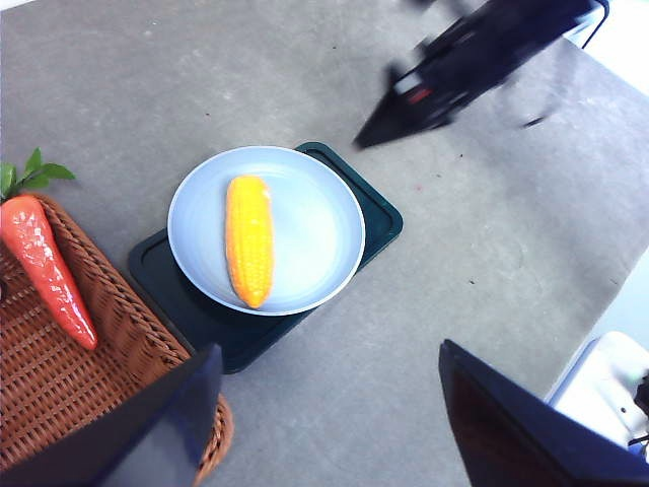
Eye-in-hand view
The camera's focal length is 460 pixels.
Could the gripper sweep through the whole left half of the photo and hit the red-orange carrot?
Yes
Sliding the camera sideways to get the black tray seen at (204, 322) out of the shot quickest, which way should it move, right or left?
Right
In image pixel coordinates, with x growing rightward, does the red-orange carrot have a larger x value than the corn?
No
To remove the part of the black tray seen at (204, 322) from the shot by discarding one half, right or left, which half goes?
Left
